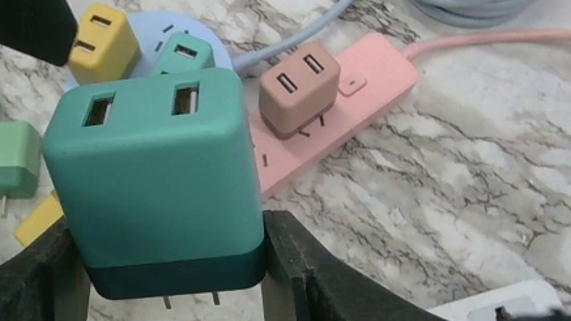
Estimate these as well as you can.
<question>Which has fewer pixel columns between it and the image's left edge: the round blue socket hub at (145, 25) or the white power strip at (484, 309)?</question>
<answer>The round blue socket hub</answer>
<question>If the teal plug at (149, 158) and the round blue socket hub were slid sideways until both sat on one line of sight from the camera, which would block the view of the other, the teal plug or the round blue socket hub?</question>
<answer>The teal plug</answer>
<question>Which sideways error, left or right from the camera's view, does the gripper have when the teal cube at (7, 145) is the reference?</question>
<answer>Right</answer>
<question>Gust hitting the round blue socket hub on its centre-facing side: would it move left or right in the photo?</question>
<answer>Left</answer>
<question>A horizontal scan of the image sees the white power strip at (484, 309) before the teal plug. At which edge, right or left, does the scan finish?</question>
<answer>Left</answer>
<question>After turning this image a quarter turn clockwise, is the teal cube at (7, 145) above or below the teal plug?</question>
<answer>Above</answer>
